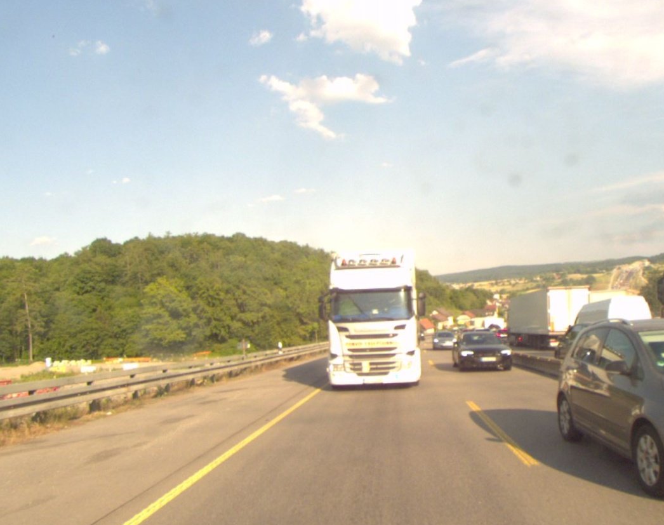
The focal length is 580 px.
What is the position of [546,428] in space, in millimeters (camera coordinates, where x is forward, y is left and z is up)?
(7850, -3146, -2389)

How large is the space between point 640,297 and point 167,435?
21833mm

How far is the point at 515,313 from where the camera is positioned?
45.3 metres

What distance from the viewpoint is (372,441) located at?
27.8 feet

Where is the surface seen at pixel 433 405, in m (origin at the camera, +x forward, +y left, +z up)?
(12.28, -2.29, -3.14)

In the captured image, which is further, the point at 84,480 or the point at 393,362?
the point at 393,362

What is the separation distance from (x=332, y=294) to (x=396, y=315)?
7.05ft

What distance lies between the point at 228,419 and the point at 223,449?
10.3 ft

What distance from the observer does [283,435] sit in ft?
30.5

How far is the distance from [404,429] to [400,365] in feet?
20.5

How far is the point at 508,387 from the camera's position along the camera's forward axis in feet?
49.4

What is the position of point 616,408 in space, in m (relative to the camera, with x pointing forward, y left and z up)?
(5.41, -2.89, -1.46)

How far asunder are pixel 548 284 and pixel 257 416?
26.9 meters

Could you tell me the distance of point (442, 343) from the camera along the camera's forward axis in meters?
42.8

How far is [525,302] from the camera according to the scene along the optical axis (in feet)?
134

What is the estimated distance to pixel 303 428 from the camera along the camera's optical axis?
10054 millimetres

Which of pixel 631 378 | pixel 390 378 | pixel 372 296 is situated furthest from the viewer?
pixel 372 296

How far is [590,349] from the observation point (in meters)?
6.56

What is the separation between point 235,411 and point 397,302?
6316 millimetres

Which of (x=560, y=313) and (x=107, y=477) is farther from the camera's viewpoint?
(x=560, y=313)

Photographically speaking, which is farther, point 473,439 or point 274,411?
point 274,411

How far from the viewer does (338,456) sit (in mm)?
7575

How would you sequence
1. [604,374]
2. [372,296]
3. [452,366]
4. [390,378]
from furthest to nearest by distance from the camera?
[452,366] → [372,296] → [390,378] → [604,374]
